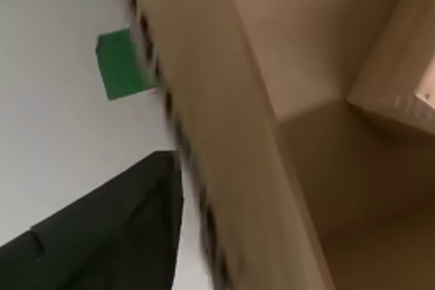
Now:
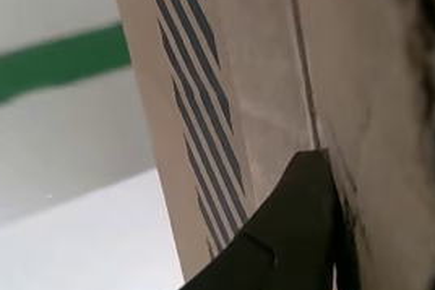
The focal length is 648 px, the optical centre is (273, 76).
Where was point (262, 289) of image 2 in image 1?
on the gripper
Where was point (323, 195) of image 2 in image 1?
on the gripper
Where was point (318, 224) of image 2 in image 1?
on the gripper
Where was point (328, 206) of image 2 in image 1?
on the gripper
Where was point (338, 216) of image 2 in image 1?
on the gripper
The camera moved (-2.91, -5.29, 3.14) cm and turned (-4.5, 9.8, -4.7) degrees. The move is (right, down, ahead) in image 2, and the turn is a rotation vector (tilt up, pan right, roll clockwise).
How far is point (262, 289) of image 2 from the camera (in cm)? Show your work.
In image 1: it moves with the camera, so can't triangulate
Depth ≈ 6.1 cm
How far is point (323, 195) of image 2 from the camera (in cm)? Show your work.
In image 1: it moves with the camera, so can't triangulate
Depth ≈ 8.6 cm
